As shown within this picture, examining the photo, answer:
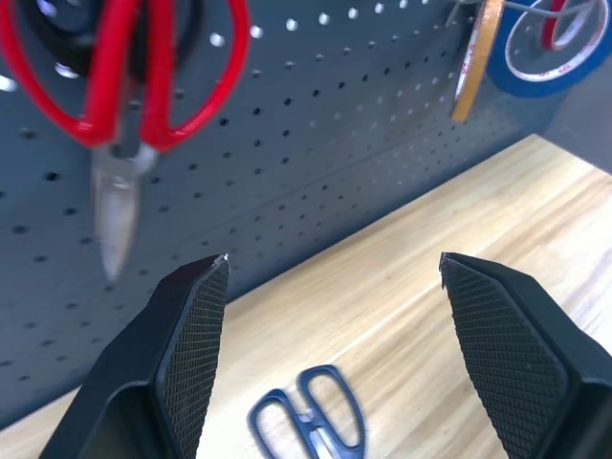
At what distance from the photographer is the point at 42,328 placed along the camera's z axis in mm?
246

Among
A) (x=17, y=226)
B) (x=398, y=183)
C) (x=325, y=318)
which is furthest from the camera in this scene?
(x=398, y=183)

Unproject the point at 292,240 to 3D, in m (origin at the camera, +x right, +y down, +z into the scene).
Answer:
(-0.013, 0.010, 0.366)

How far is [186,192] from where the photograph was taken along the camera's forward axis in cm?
24.2

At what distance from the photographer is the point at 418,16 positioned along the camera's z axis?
0.875 ft

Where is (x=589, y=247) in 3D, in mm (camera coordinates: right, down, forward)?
(333, 20, 438)

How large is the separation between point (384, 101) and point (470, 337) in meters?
0.255

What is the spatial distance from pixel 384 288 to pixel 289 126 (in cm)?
19.7

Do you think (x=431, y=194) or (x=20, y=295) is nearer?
(x=20, y=295)

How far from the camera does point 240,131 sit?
0.775 ft

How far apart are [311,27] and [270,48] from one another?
29 millimetres

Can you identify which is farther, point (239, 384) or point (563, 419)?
point (239, 384)

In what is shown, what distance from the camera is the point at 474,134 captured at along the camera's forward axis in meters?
0.472

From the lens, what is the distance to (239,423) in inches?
11.16

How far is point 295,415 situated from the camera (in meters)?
0.287

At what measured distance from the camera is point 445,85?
1.149ft

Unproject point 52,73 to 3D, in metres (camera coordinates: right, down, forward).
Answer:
(-0.100, -0.062, 0.147)

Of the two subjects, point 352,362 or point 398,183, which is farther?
point 398,183

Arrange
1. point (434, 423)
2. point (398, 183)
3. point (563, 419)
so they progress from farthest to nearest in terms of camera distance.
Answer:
1. point (398, 183)
2. point (434, 423)
3. point (563, 419)

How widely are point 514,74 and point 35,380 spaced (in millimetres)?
460

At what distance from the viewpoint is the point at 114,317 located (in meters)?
0.280

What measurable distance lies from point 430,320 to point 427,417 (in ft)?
0.294

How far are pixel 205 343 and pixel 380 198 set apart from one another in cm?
36.3
